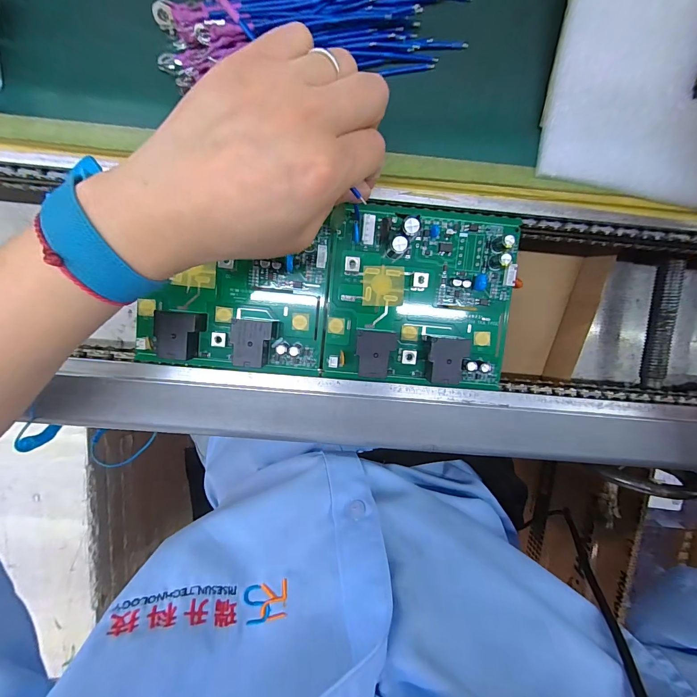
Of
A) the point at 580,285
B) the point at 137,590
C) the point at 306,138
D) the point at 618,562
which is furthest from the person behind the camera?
the point at 618,562

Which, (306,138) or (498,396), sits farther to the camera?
(498,396)

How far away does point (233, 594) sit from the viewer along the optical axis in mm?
180

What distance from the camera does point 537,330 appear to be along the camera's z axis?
368 millimetres

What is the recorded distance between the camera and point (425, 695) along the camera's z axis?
0.456 ft

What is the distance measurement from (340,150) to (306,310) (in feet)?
0.378

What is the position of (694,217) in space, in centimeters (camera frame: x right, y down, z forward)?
(23.6, -8.9, 23.5)

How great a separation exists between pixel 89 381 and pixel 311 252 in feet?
0.568

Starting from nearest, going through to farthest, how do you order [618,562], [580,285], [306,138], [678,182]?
[306,138]
[678,182]
[580,285]
[618,562]

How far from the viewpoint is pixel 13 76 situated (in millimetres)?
216

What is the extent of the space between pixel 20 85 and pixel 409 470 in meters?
0.408

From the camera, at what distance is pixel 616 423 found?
25.4 cm

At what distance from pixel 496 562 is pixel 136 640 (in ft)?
0.664

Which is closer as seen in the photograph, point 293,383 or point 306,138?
point 306,138

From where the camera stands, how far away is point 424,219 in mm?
240

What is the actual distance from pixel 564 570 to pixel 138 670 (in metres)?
0.596

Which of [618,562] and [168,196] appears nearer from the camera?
[168,196]

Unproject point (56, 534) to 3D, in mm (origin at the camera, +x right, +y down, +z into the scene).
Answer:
(-426, 272, 504)

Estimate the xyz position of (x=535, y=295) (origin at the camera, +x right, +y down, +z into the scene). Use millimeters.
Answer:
(204, -58, 376)

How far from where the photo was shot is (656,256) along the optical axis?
0.339 meters

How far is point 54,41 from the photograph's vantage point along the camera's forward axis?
0.228 metres

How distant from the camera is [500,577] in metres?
0.214

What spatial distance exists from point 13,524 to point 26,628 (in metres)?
0.465
